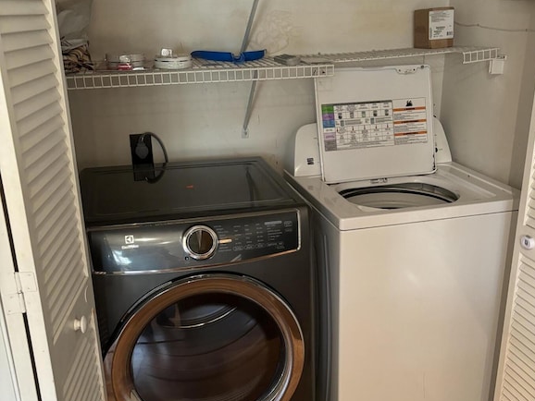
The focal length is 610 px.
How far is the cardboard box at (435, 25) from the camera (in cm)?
220.3
